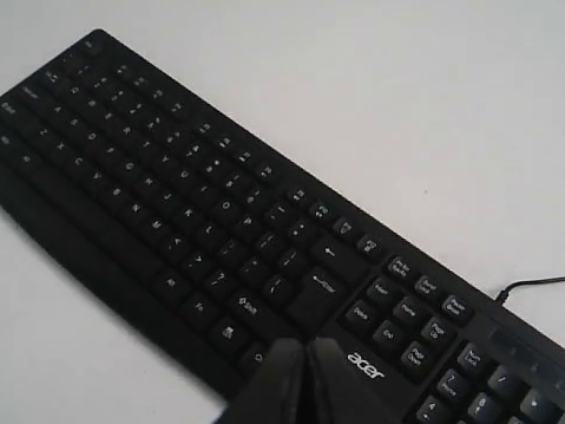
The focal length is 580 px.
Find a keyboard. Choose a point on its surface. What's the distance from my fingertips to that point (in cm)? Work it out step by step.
Where the fingertips would meet: pixel (303, 412), depth: about 12.0 cm
Keyboard: pixel (222, 249), depth: about 35.4 cm
Ahead = object depth - fingertip depth = 35.4 - 12.0 = 23.4 cm
Right of the fingertips: about -4.7 cm
Down from the fingertips: about -3.3 cm
Distance = sqrt(ahead^2 + right^2 + down^2) = sqrt(23.4^2 + (-4.7)^2 + (-3.3)^2) = 24.1 cm
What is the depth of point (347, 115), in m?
0.438
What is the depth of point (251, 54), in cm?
46.5
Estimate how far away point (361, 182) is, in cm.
40.7
